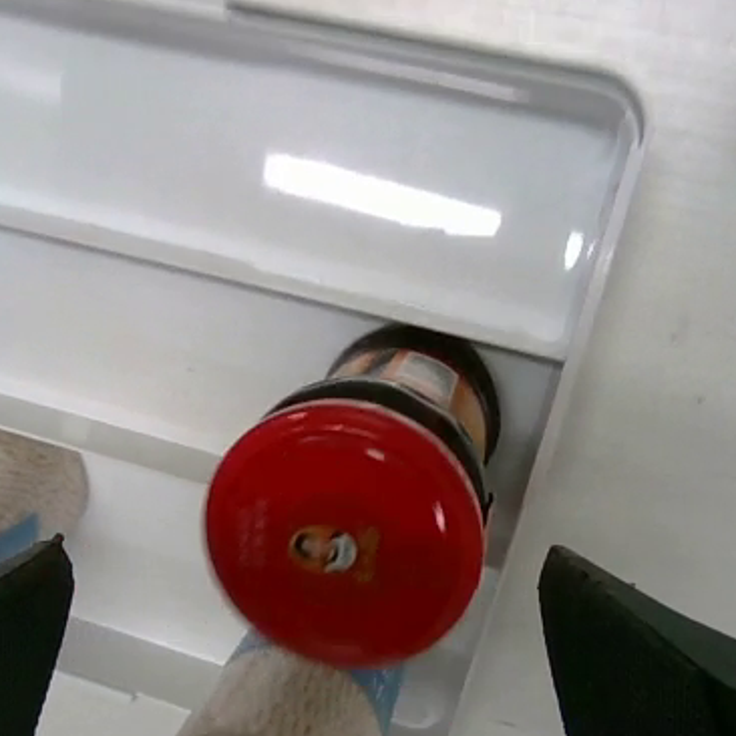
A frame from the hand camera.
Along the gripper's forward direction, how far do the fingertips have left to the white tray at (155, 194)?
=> approx. 19cm
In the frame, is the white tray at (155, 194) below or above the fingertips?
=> above
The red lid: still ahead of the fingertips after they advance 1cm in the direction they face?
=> yes
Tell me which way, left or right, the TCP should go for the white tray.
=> left
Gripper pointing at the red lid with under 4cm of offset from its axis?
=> yes
